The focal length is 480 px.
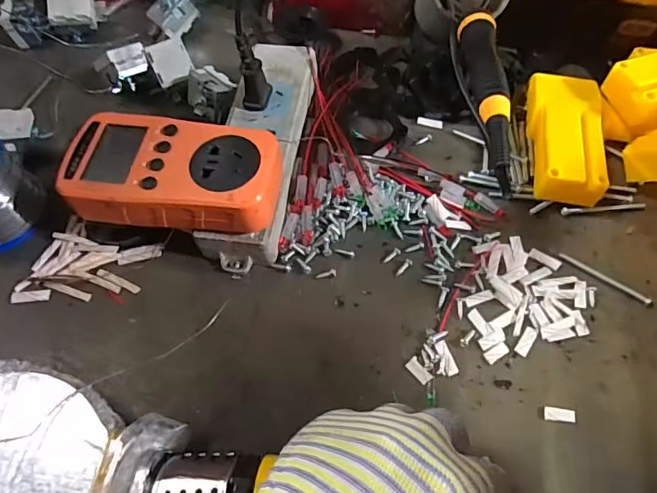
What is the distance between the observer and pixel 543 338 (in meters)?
0.299

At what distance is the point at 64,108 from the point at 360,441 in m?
0.361

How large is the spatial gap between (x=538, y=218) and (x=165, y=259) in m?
0.266

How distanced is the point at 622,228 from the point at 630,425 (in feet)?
0.453

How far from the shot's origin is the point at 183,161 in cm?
28.7

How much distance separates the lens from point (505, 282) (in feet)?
1.040

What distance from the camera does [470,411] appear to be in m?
0.281

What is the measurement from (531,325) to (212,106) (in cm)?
28.0

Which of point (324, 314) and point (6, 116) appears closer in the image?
point (324, 314)

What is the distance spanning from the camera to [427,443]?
19.2 cm

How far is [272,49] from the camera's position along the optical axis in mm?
382

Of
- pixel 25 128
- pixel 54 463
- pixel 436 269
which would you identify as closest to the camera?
pixel 54 463

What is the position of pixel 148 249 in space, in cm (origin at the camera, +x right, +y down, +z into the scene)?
(-12.6, 0.2, 33.4)

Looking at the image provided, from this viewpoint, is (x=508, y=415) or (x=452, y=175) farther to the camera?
(x=452, y=175)

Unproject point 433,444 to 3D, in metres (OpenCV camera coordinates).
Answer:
(0.043, 0.080, 0.193)

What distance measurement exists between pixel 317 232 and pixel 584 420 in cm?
20.1

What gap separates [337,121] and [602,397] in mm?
262

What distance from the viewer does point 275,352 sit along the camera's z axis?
29.5cm

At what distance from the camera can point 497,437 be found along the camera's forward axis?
273mm

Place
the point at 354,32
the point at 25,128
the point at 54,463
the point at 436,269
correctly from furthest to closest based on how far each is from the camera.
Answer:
the point at 354,32
the point at 25,128
the point at 436,269
the point at 54,463

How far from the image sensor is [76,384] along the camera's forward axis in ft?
0.853

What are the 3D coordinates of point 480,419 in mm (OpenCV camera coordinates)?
(89, 101, 278)
